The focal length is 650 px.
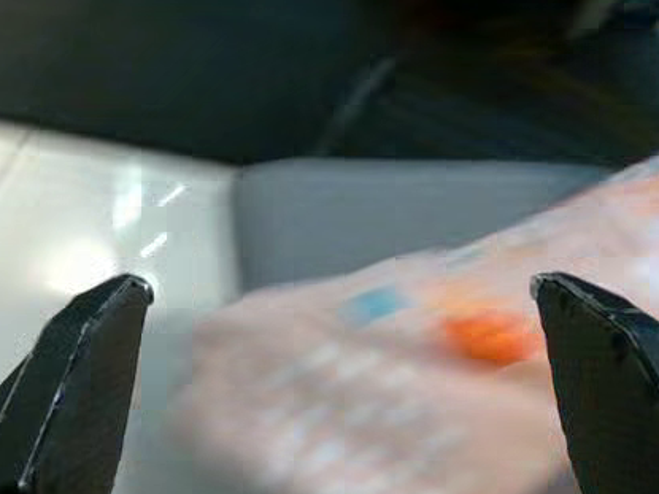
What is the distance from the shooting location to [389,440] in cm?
33.0

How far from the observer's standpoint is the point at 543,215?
428mm

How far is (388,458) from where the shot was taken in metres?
0.327

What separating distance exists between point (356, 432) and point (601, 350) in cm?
25.9

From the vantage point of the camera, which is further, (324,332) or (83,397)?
(324,332)

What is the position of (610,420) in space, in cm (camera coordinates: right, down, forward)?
(3.8, 2.3, 8.9)

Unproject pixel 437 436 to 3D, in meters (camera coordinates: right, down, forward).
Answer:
(0.053, 0.093, 0.325)

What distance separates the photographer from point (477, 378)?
0.334m

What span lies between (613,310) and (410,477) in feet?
0.820

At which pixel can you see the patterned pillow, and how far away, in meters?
(483, 389), 0.331 meters

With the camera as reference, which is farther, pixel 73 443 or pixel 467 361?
pixel 467 361

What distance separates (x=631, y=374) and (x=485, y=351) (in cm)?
26.2

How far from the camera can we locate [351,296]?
370 millimetres

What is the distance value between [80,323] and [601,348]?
0.072 meters

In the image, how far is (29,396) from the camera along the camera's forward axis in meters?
0.075

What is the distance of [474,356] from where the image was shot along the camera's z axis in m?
0.339

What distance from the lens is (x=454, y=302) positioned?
35.7 cm
